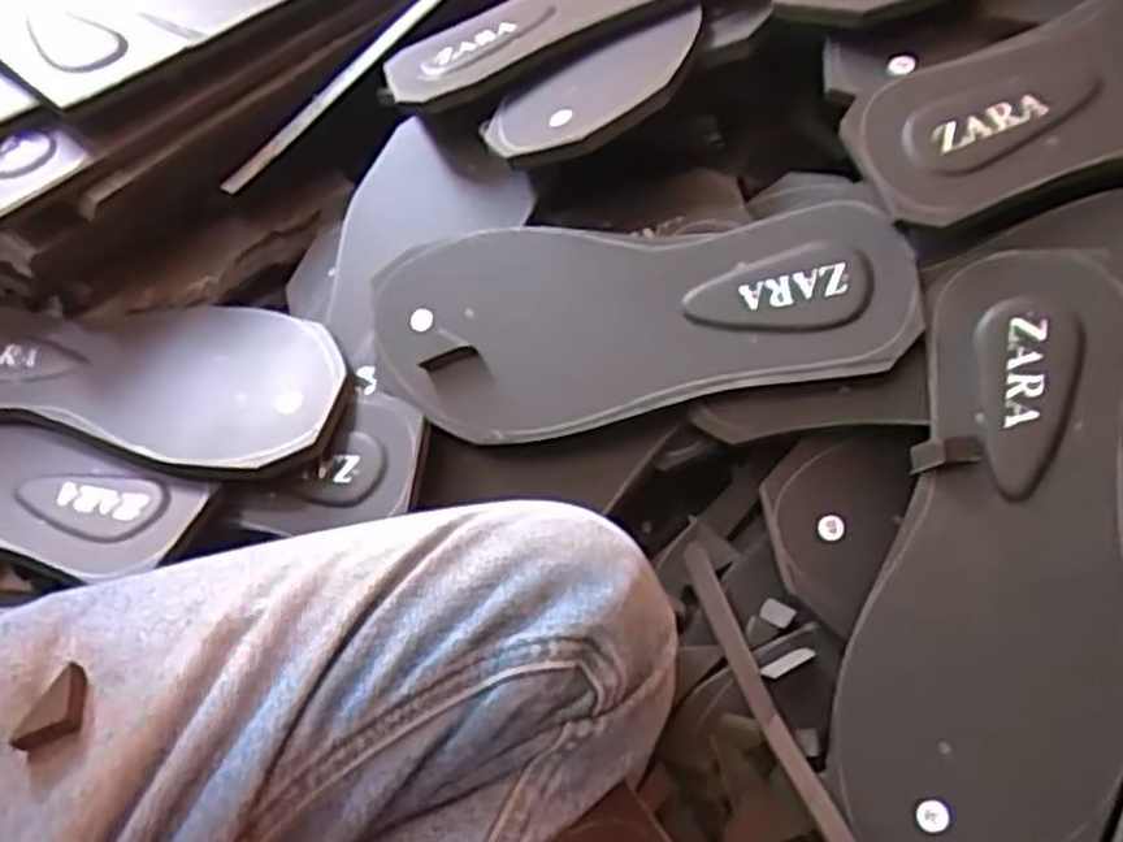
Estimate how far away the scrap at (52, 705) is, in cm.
31.2
